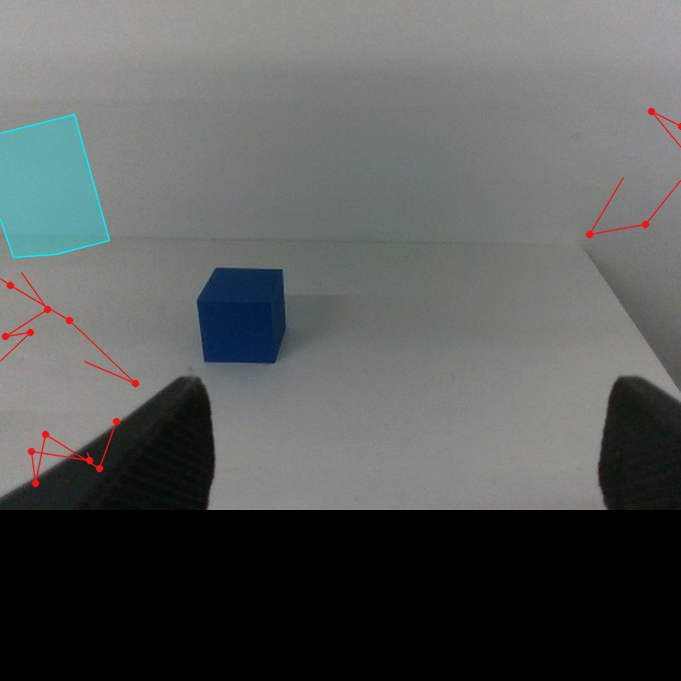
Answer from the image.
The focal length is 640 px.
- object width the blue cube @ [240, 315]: 0.061 m.
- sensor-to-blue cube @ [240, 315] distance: 0.438 m.
